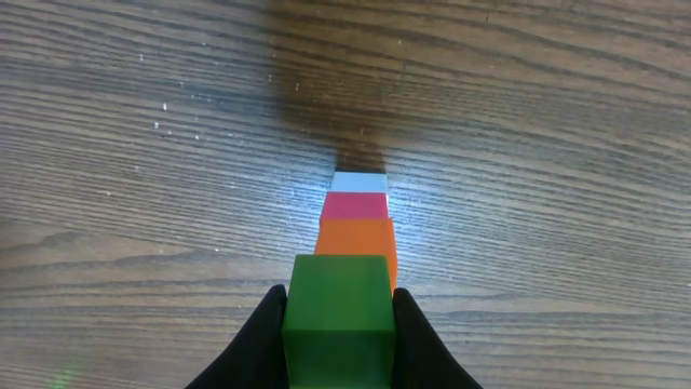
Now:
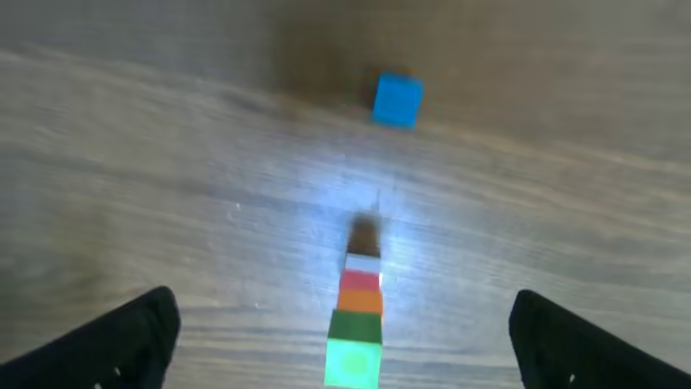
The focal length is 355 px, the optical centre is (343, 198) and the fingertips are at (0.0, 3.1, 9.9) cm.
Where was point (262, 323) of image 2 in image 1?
[228, 273]
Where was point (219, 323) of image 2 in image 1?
[171, 276]
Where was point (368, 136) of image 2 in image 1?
out of view
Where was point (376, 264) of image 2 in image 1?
[378, 179]
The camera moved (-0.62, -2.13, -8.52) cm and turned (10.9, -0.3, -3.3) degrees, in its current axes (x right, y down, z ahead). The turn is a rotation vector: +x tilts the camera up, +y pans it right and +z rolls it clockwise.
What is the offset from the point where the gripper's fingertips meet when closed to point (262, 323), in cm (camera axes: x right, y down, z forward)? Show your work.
Match in image 1: (228, 273)
Lens distortion: small
Corrected for the turn = (228, 273) rotated by (-10.9, 0.3, 3.3) degrees = (217, 340)
Parallax in x = 217 - 262 = -45 px
Pixels from centre = 217 - 343 = -126 px
Depth = (focal length * move right - pixels from centre * move ahead) / parallax = (355 * (-0.62) - (-126) * (-8.52)) / (-45) = (-220.1 - 1073.52) / (-45) = -1293.62 / (-45) = 28.7 cm
Right of the camera = (x - centre x) * depth / focal length = (262 - 343) * 28.7 / 355 = -6.5 cm
Down from the camera = (y - centre y) * depth / focal length = (323 - 198) * 28.7 / 355 = 10.1 cm
Offset = (right, down, depth) - fingertips = (-6.5, 10.1, 28.7) - (0.0, 3.1, 9.9) = (-6.5, 7.0, 18.8) cm
If I closed now, would that point be between the fingertips? no
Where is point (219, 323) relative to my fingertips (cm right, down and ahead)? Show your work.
Match in image 1: (171, 276)
Lens distortion: small
Corrected for the turn = (171, 276) rotated by (-10.9, 0.3, 3.3) degrees = (157, 340)
Parallax in x = 157 - 219 = -62 px
Pixels from centre = 157 - 343 = -186 px
Depth = (focal length * move right - pixels from centre * move ahead) / parallax = (355 * (-0.62) - (-186) * (-8.52)) / (-62) = (-220.1 - 1584.72) / (-62) = -1804.82 / (-62) = 29.1 cm
Right of the camera = (x - centre x) * depth / focal length = (219 - 343) * 29.1 / 355 = -10.2 cm
Down from the camera = (y - centre y) * depth / focal length = (323 - 198) * 29.1 / 355 = 10.2 cm
Offset = (right, down, depth) - fingertips = (-10.2, 10.2, 29.1) - (0.0, 3.1, 9.9) = (-10.2, 7.1, 19.2) cm
If I closed now, would that point be between the fingertips? no
